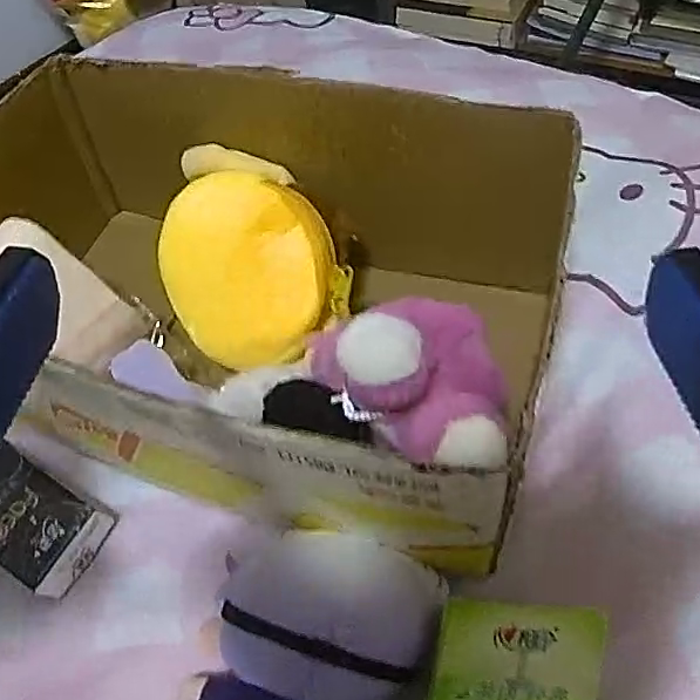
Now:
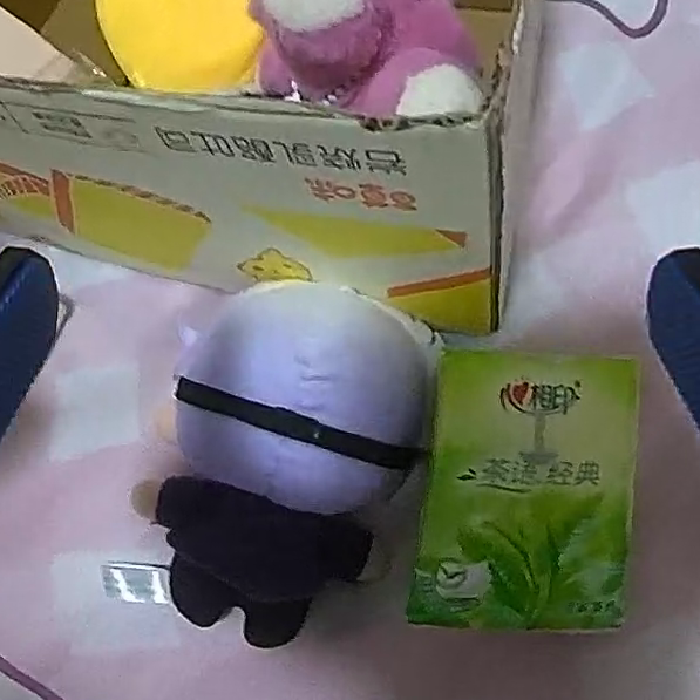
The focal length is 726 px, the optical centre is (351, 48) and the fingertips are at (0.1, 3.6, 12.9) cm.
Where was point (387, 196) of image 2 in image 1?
[421, 501]
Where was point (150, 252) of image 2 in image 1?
[199, 490]
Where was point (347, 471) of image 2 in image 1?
[364, 685]
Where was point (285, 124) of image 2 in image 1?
[350, 457]
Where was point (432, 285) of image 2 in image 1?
[445, 547]
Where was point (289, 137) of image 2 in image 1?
[351, 464]
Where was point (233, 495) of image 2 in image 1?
[268, 697]
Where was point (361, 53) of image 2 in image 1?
[411, 396]
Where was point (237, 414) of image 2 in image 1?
[276, 638]
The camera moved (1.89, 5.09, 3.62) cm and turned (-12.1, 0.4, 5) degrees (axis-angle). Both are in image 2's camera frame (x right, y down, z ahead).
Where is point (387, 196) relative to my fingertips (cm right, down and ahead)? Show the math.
In image 1: (421, 501)
Lens distortion: too large to triangulate
Depth by eye ~ 15.4 cm
Right of the camera = (x - centre x) * depth / focal length = (387 - 351) * 15.4 / 726 = 0.8 cm
Down from the camera = (y - centre y) * depth / focal length = (196 - 48) * 15.4 / 726 = 3.1 cm
From the fingertips = (right, down, depth) - fingertips = (0.8, 3.1, 15.4) - (0.1, 3.6, 12.9) = (0.7, -0.5, 2.5) cm
Is that point where the fingertips would close? no
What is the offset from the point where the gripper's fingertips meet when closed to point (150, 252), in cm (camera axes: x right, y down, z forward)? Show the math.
In image 1: (199, 490)
Lens distortion: too large to triangulate
Depth by eye ~ 22.0 cm
Right of the camera ~ -6.4 cm
Down from the camera ~ 6.5 cm
From the fingertips = (right, down, depth) - fingertips = (-6.4, 6.5, 22.0) - (0.1, 3.6, 12.9) = (-6.5, 2.9, 9.1) cm
Is that point where the fingertips would close? no
